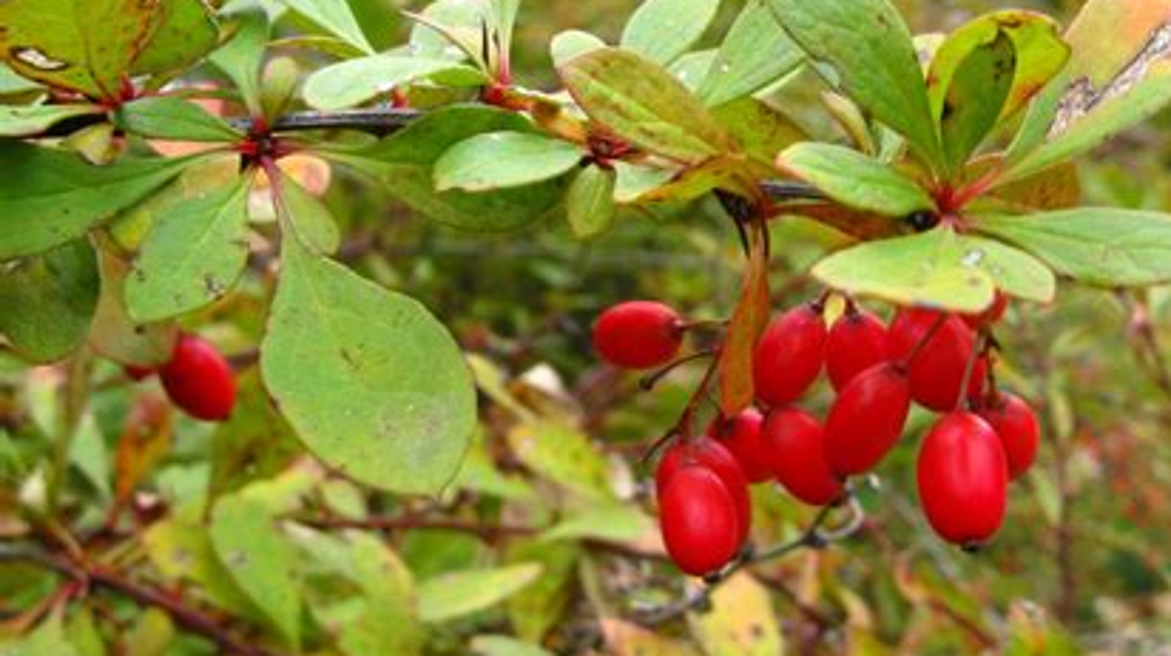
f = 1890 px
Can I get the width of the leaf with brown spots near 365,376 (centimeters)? 1.8 cm
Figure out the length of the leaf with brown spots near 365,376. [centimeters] My estimate is 2.9 cm.
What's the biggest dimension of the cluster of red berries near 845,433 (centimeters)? It comes to about 4.5 cm.
